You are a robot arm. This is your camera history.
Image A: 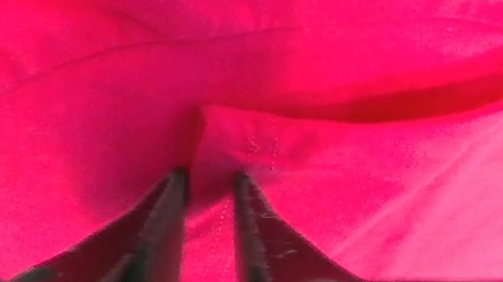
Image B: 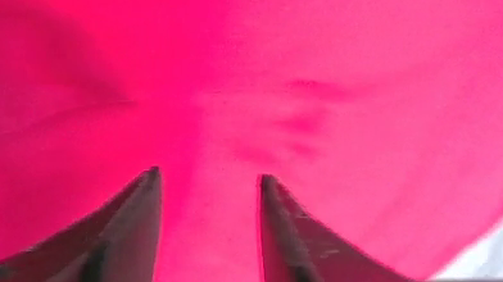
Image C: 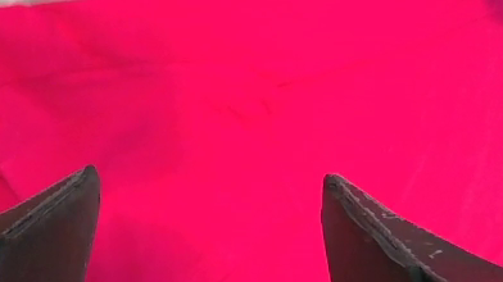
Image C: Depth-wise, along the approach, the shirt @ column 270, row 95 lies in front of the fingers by 17.9cm.
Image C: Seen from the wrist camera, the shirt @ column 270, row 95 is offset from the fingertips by 3.5cm right.
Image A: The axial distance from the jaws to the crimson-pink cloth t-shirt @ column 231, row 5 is 2.1cm.
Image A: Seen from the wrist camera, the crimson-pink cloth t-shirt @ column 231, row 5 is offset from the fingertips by 0.6cm right.
